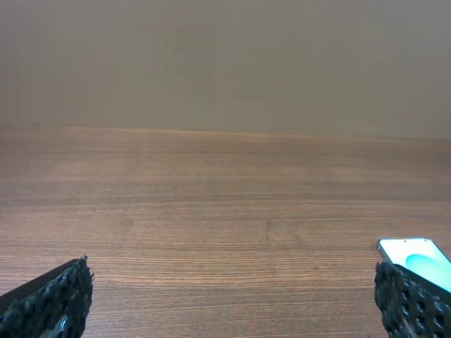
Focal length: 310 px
(1) Is the phone at (412, 253) less than 800 millimeters from the gripper's fingertips?
Solution: Yes.
